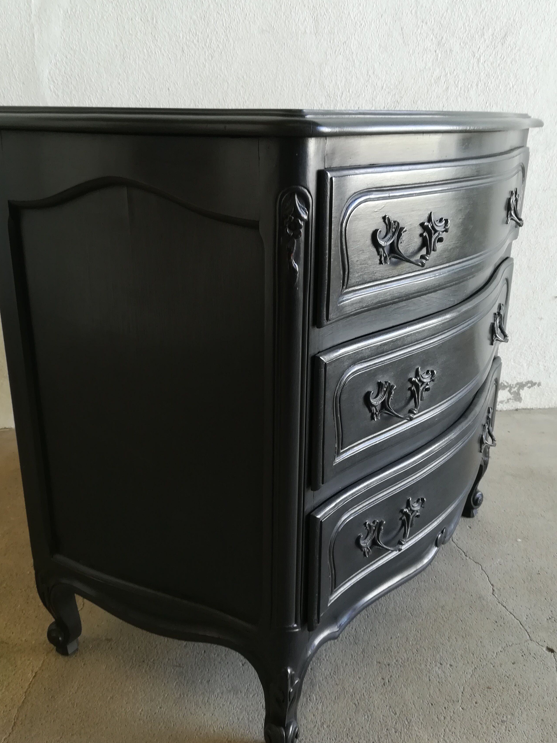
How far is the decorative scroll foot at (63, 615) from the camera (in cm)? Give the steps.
Endpoints: (57, 584), (68, 655)
Actual size: about 11.6 cm
Size in the image = sqrt((68 - 57)^2 + (655 - 584)^2) = 72 px
Focal length: about 650 px
Distance = focal length * actual size / size in the image = 650 * 11.6 / 72 = 104.7 cm
